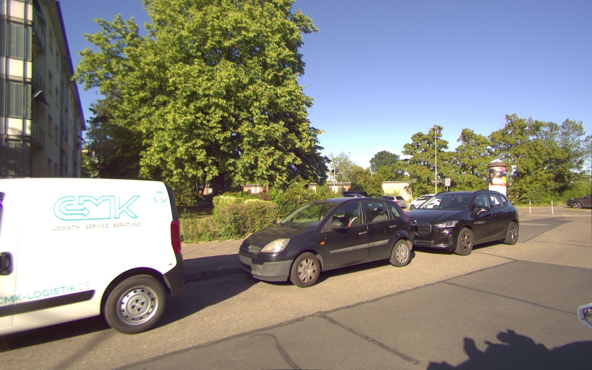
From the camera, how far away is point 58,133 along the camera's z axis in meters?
23.7

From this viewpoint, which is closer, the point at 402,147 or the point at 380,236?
the point at 380,236

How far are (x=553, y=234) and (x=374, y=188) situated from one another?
31.1 m

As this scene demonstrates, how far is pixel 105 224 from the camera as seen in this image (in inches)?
130

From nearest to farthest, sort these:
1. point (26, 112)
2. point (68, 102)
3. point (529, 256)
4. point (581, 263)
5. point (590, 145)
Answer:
point (581, 263)
point (529, 256)
point (26, 112)
point (68, 102)
point (590, 145)

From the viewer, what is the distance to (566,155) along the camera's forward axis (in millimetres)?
37723

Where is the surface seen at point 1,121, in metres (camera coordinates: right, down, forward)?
(-13.61, -2.90, 13.92)

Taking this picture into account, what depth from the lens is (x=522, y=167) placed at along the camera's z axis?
116 feet

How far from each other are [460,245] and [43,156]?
71.1 ft

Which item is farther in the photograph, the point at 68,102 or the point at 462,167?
the point at 462,167

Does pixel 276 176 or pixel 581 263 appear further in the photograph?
pixel 276 176

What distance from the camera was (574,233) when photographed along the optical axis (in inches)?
388

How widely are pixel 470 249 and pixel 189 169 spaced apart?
11.1 metres

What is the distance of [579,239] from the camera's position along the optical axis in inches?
344

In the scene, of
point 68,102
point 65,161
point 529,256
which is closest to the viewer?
point 529,256

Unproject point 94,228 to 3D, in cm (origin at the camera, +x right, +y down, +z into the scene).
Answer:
(-215, 41, 320)

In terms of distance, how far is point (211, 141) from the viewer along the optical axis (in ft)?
54.4

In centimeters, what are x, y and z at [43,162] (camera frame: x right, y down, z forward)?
(-1487, -138, 1774)

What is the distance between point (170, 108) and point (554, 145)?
4080cm

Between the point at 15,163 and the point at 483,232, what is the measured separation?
19.4 metres

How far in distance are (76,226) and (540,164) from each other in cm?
4456

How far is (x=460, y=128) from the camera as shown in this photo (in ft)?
122

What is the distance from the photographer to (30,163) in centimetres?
1717
